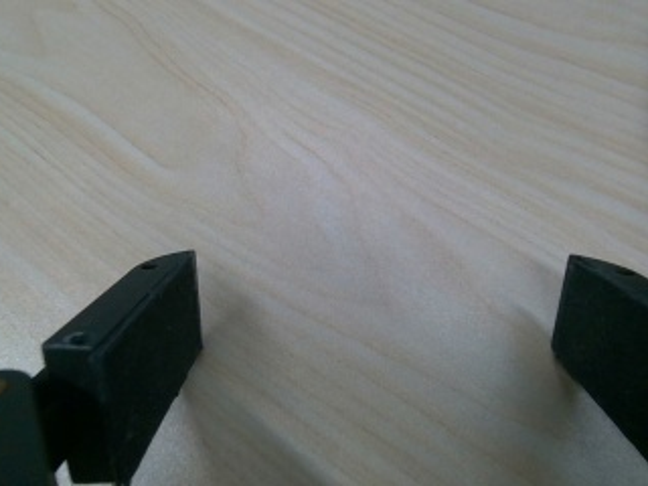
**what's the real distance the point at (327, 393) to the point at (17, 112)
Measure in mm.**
127 mm.

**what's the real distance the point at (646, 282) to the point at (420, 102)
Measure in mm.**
85 mm.

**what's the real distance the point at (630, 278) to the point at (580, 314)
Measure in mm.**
11 mm.

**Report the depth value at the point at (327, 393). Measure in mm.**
95 mm.

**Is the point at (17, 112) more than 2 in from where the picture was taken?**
Yes.

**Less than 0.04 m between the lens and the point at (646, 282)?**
No.

